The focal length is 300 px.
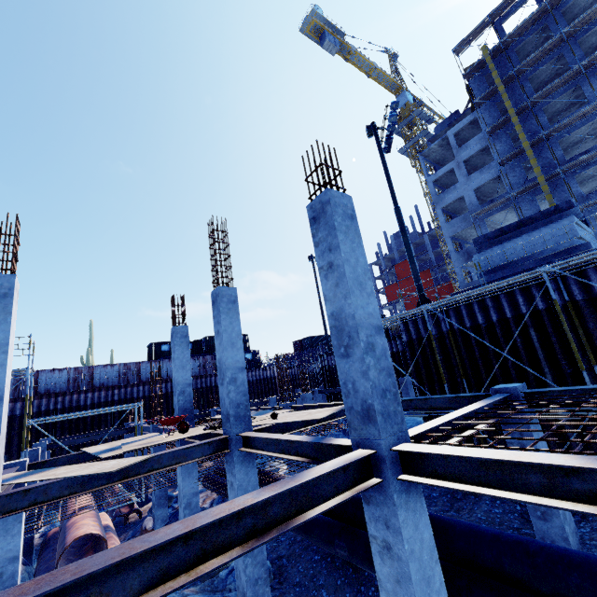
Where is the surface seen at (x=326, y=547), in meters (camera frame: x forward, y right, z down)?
(7.76, 0.72, 6.46)

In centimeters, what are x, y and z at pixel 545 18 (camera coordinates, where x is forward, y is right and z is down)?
(2981, 2464, -2800)

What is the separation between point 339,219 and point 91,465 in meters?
7.59

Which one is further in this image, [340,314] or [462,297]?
[462,297]

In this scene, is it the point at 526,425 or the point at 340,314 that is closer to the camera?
the point at 340,314

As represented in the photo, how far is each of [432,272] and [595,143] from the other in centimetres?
3571

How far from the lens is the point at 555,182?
28.8 meters

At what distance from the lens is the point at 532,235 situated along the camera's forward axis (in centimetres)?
1325

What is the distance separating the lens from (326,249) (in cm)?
505

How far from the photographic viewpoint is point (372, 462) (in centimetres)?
416

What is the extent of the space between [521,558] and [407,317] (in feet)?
33.3

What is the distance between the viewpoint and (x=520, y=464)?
9.91 ft

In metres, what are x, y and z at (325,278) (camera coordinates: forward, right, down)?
(5.07, 0.45, -0.34)

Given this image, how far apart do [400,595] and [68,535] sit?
10867 mm

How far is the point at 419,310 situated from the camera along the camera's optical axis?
39.8 feet

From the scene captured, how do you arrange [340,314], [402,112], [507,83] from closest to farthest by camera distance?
[340,314] → [507,83] → [402,112]

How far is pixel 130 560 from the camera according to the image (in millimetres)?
2428

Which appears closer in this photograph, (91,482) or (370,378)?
(370,378)

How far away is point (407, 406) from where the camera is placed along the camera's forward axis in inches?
378

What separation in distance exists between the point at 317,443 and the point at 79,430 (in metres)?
28.3

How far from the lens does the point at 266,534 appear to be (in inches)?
121

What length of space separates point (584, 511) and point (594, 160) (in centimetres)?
3678

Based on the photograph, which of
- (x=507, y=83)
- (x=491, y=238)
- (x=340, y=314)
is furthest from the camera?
(x=507, y=83)
